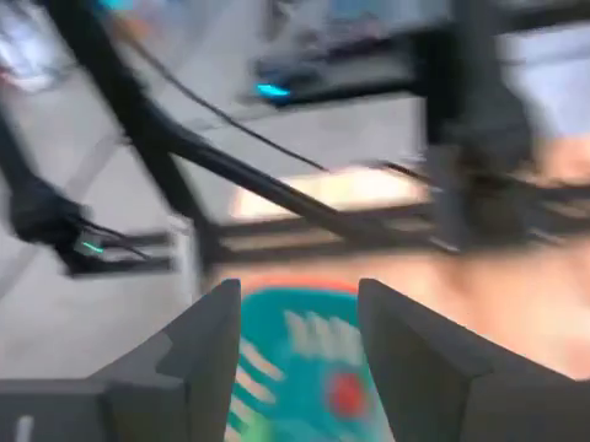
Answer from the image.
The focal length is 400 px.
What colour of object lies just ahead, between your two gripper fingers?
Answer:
A teal one.
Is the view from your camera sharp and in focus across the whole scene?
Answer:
No, most of the scene beyond the gripper is blurry.
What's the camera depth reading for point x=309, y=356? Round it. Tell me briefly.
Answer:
The camera sees point x=309, y=356 at a depth of 0.43 m.
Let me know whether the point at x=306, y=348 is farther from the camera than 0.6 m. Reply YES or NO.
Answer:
NO
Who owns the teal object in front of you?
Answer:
I can't tell from the photo who owns it.
